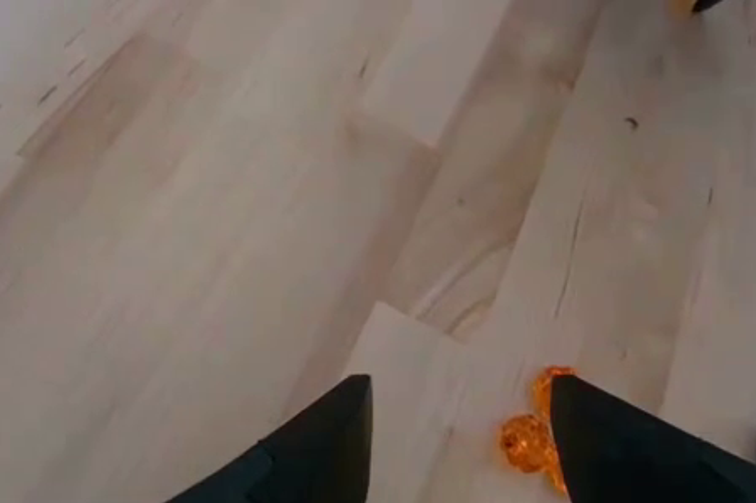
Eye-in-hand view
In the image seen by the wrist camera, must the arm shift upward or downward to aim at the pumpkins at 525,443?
Move down in the image.
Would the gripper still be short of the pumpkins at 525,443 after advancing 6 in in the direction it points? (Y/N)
N
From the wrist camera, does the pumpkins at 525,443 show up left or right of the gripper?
Easy: right.
